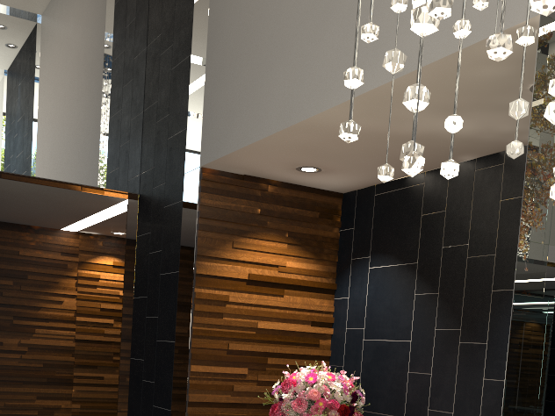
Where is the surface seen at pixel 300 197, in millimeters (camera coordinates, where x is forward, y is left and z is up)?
(6392, -187, 77)

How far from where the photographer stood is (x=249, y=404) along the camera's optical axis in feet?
19.4

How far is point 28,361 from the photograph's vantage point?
9225 millimetres

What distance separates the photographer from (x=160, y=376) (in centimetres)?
620

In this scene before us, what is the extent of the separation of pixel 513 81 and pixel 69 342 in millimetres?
7072

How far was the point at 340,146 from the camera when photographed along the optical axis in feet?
17.1

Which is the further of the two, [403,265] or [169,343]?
[169,343]

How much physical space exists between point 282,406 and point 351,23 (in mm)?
2470

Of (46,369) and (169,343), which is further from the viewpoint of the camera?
(46,369)

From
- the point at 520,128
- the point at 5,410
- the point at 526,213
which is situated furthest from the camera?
the point at 5,410

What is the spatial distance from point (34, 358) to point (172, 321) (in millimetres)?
3927

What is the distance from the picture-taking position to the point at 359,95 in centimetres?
425

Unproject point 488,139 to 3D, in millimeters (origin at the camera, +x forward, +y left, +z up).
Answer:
(4875, -1265, 382)

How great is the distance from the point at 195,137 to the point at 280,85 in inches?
51.2

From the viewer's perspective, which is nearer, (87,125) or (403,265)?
(403,265)

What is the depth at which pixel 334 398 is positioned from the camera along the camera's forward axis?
5378 mm

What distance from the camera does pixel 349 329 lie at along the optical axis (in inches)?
243

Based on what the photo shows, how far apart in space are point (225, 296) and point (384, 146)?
1687 mm

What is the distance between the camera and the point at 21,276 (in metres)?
9.34

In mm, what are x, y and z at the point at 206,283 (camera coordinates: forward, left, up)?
(5874, 541, -567)

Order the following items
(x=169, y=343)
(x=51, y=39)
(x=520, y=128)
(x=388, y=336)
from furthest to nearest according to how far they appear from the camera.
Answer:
(x=51, y=39), (x=169, y=343), (x=388, y=336), (x=520, y=128)

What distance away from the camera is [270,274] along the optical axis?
20.3 ft

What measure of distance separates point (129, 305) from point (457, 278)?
322 centimetres
